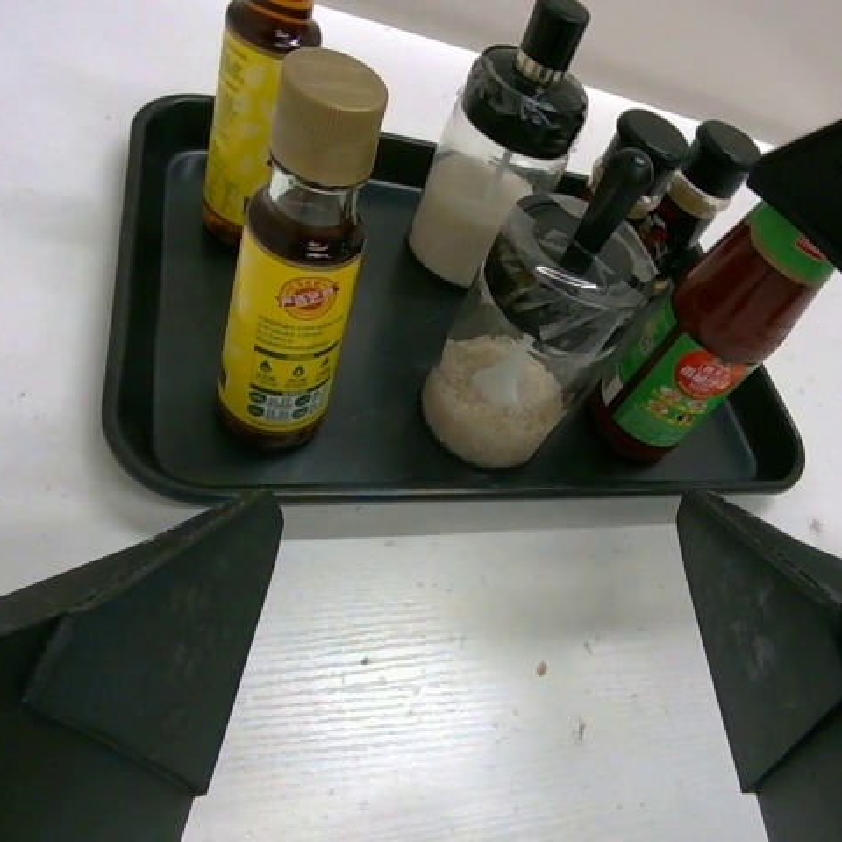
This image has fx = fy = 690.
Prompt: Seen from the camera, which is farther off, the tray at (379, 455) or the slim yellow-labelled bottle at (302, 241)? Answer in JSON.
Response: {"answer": "tray"}

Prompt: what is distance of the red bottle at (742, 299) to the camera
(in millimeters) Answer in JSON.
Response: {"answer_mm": 278}

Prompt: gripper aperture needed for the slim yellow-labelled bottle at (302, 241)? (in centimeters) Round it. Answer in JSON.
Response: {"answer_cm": 4}

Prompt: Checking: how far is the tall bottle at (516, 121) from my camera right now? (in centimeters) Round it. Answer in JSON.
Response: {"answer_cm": 31}

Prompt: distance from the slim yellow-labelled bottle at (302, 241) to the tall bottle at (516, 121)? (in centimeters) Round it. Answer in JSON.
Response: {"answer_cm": 15}

